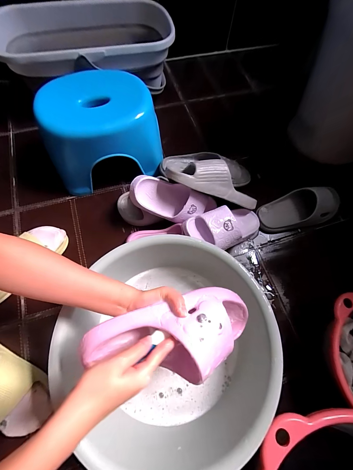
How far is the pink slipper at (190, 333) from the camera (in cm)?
30.9
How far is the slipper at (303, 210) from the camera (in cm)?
61.4
